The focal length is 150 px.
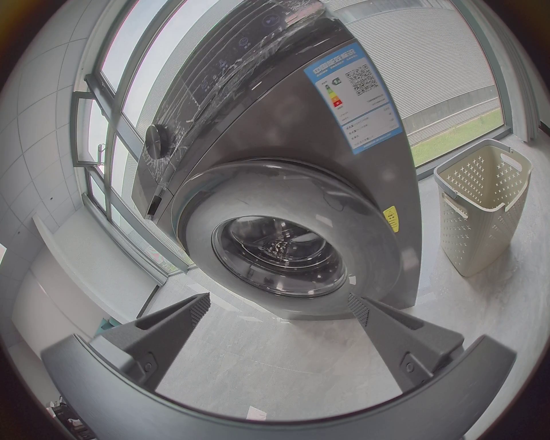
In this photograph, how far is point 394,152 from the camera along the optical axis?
139mm

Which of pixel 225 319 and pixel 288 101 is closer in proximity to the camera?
pixel 288 101

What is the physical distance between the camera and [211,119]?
15.9 cm

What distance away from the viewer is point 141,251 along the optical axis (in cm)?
255.1

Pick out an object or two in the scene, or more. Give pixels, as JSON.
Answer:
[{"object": "cream perforated laundry basket", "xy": [481, 206]}]

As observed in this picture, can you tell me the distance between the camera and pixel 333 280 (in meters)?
0.356

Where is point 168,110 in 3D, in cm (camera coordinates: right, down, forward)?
(-16.0, -16.3, 16.0)

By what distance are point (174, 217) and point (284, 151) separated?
0.301 m

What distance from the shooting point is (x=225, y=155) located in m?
0.196

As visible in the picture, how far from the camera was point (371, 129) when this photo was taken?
0.435 ft

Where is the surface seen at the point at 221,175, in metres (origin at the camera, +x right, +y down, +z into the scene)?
(-0.085, -0.070, 0.219)

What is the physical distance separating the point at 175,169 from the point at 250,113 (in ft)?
0.543

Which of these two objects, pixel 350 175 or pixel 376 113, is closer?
pixel 376 113

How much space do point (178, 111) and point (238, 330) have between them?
105.0cm

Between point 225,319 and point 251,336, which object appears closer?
point 251,336

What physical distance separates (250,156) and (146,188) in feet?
0.910

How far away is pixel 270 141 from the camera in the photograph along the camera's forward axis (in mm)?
171

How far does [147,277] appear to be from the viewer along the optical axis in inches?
102.78
